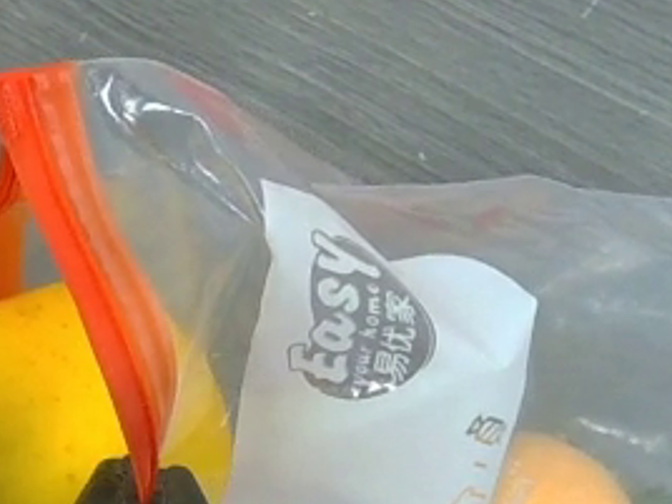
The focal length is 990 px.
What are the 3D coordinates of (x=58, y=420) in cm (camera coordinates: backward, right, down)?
(-15.2, -4.4, 2.7)

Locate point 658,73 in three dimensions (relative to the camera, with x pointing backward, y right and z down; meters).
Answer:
(-0.392, 0.114, -0.063)

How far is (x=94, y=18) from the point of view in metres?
0.385

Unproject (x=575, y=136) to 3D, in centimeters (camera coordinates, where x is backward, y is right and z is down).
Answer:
(-38.4, 8.5, -4.0)

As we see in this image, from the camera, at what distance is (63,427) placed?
0.152 m

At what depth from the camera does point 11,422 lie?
5.91 inches

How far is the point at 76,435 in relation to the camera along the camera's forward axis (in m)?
0.152

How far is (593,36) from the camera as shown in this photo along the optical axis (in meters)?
0.394

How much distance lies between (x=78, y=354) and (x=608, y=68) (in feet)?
0.928

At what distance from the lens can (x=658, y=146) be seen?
0.385 metres

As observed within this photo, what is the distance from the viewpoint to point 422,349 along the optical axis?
0.204 metres

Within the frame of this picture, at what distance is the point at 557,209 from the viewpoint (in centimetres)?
37.3

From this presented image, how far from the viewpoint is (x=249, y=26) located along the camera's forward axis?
38.7 centimetres

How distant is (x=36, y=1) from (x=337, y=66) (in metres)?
0.120
